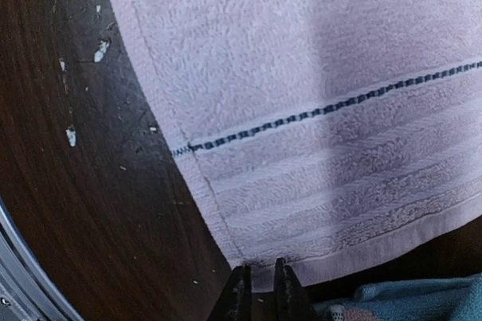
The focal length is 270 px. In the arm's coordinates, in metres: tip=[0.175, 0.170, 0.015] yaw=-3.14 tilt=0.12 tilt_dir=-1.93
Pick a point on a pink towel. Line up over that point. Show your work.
Pink towel: pixel (324, 82)
Going straight down, the gripper lands at: (262, 263)
Offset right in the picture ≈ 0.019 m
Offset up in the picture ≈ 0.071 m
Picture right, in the arm's axes = (cos(yaw), sin(yaw)) = (cos(-3.14), sin(-3.14)) = (-1.000, -0.002)
Picture up, in the arm's axes = (-sin(yaw), cos(yaw)) = (0.002, -1.000)
Move = offset right · picture right + offset up · picture up = 0.019 · (-1.000, -0.002) + 0.071 · (0.002, -1.000) = (-0.019, -0.071) m
New position = tip + move = (0.175, 0.170) + (-0.019, -0.071) = (0.156, 0.099) m
Length of the move = √((-0.019)² + (-0.071)²) = 0.073 m
Lined up before the move (within 0.02 m)? 0.073 ≥ 0.02, so no
